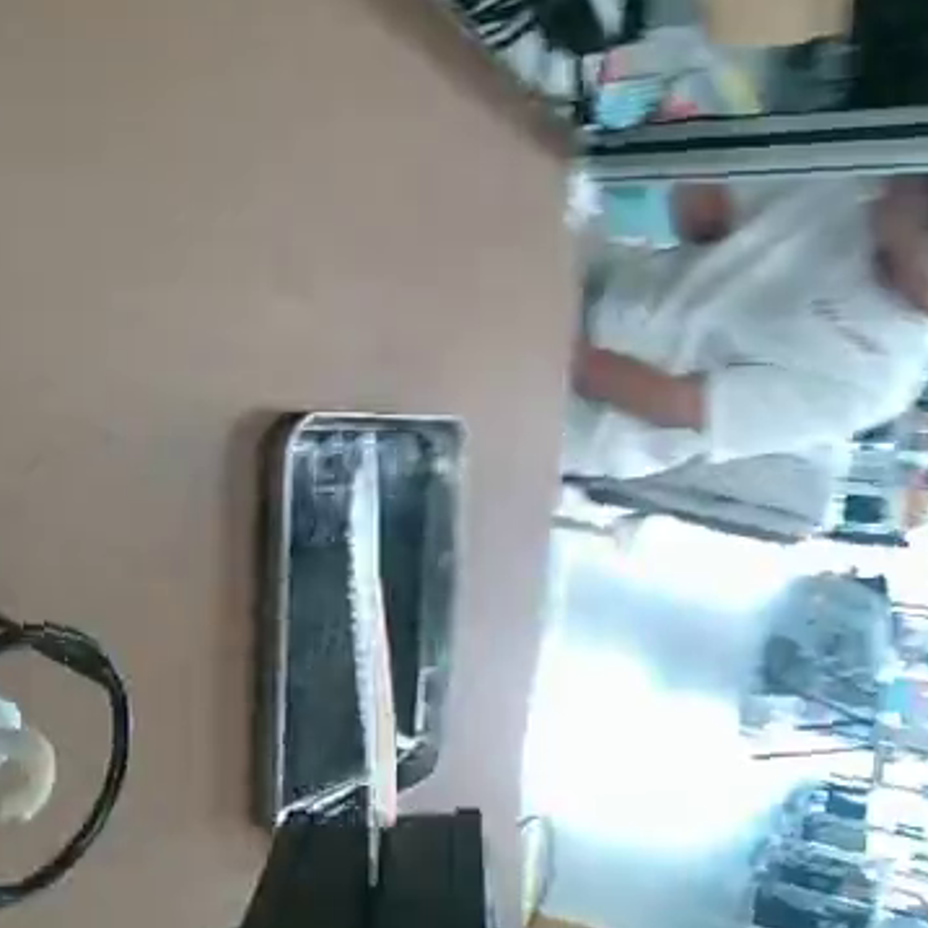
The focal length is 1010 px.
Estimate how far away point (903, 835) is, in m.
6.082
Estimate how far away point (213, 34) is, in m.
0.489
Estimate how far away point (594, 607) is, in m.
3.590
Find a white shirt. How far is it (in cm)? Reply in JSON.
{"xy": [810, 353], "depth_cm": 140.9}
